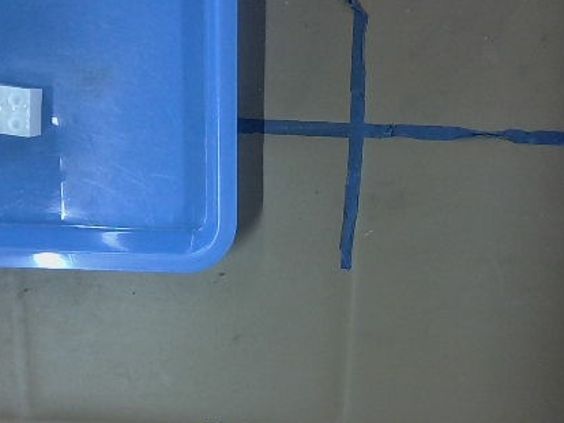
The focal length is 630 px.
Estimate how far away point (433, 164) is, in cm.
44.9
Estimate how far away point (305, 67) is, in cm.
43.2
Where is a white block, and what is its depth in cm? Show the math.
Pixel: (10, 108)
Opposite edges: (8, 134), (13, 86)
Apparent size = √((13 − 8)² + (134 − 86)²) = 48 px
True size ≈ 3.1 cm
Depth = focal length × true size ÷ apparent size = 630 × 3.1 ÷ 48 = 40.7 cm
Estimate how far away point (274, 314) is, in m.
0.476
